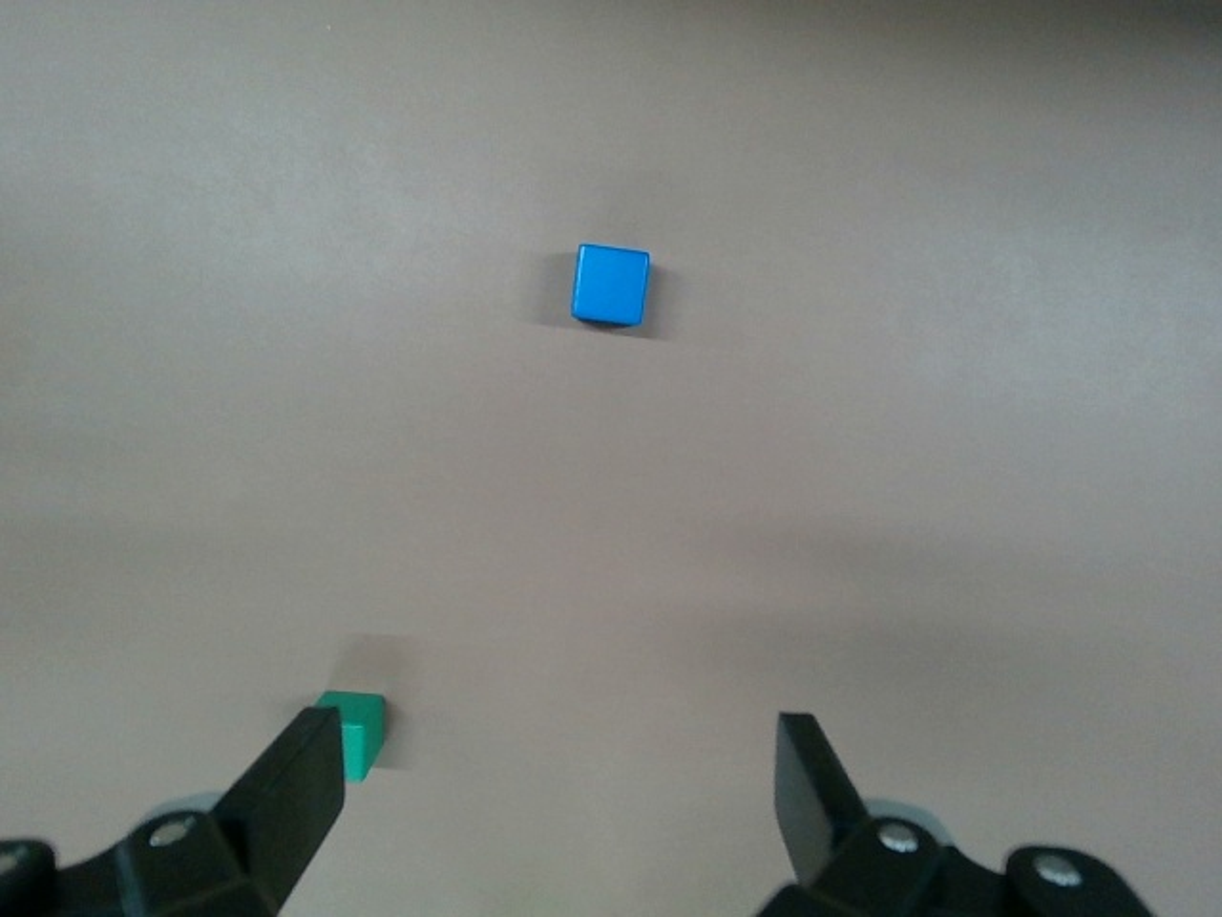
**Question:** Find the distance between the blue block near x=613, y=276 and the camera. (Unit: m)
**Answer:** 0.506 meters

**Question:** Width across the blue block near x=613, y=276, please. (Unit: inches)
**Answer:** 1.9 inches

